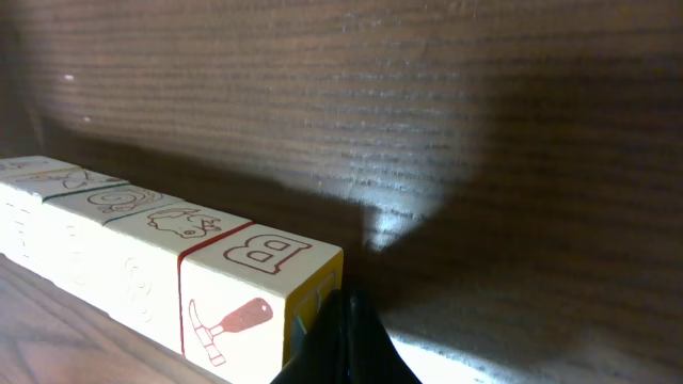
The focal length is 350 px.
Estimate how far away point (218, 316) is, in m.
0.082
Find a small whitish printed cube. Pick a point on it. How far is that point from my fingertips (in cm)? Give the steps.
Where the fingertips would meet: at (337, 317), depth ~ 9.5 cm
Small whitish printed cube: at (155, 236), depth ~ 9.2 cm
Forward = object depth - fingertip depth = 9.2 - 9.5 = -0.3 cm
Right of the fingertips ~ -4.9 cm
Down from the fingertips ~ -2.3 cm
Straight-line distance = sqrt(forward**2 + right**2 + down**2) = sqrt((-0.3)**2 + (-4.9)**2 + (-2.3)**2) = 5.4 cm
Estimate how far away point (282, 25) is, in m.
0.089
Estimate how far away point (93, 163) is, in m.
0.139
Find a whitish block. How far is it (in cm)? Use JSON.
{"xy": [27, 190], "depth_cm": 11.3}
